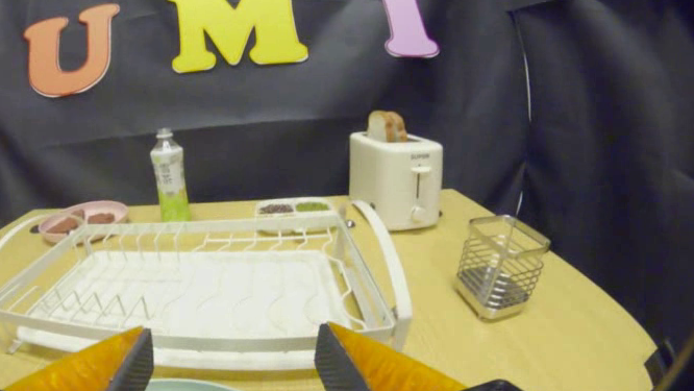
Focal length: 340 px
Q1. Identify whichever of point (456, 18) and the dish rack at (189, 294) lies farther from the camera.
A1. Point (456, 18)

